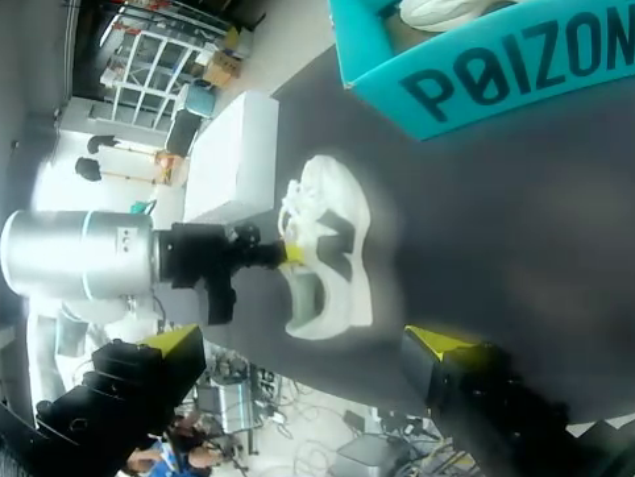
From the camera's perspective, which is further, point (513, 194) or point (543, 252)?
point (513, 194)

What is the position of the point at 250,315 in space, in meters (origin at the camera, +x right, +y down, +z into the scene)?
(-0.161, 0.189, 0.647)

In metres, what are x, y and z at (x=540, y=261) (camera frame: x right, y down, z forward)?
(0.247, 0.028, 0.234)

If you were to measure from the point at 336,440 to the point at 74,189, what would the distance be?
4789mm

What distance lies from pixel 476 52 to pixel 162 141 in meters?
5.236

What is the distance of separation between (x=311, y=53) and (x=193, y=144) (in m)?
1.165

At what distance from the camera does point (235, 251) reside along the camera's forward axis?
309 millimetres

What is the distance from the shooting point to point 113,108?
328.8cm

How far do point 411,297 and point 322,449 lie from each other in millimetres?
1626

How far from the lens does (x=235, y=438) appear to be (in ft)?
6.998

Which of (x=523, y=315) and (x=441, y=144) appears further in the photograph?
(x=441, y=144)

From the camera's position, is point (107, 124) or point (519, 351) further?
point (107, 124)

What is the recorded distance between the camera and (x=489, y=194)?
0.287 metres

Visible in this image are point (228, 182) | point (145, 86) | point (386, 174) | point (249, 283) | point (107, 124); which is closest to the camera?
point (386, 174)

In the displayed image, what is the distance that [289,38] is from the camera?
6.959ft

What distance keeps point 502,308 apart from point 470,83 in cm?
25.1

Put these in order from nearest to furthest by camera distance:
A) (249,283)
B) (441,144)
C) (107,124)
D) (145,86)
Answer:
1. (441,144)
2. (249,283)
3. (145,86)
4. (107,124)

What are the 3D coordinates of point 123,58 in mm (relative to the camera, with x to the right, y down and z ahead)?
(-2804, -2595, 2658)

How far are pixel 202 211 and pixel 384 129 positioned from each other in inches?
19.62

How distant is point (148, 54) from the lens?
9.495 ft

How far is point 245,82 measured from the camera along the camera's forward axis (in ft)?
8.667

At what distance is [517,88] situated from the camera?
21.8cm

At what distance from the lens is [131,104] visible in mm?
3723
